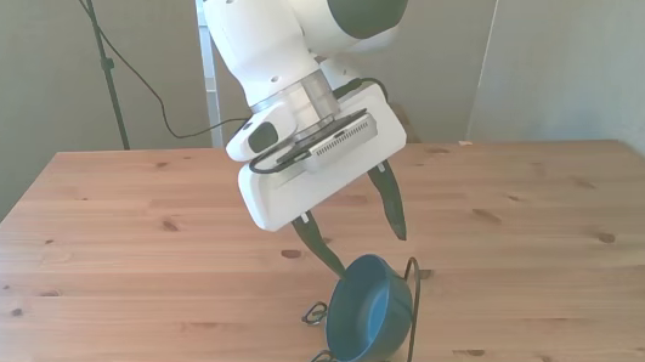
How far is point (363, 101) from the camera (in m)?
0.53
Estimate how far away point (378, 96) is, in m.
0.53
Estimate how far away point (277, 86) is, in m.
0.47
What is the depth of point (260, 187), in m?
0.49
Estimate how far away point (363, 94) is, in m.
0.53
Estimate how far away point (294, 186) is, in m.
0.51
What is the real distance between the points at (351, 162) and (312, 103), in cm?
8.6
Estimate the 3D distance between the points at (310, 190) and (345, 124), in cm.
8.2
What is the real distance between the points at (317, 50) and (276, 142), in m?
0.13
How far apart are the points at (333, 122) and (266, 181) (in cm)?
9.8
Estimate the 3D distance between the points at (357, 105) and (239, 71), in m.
0.14
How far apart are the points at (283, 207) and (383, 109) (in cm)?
15.9
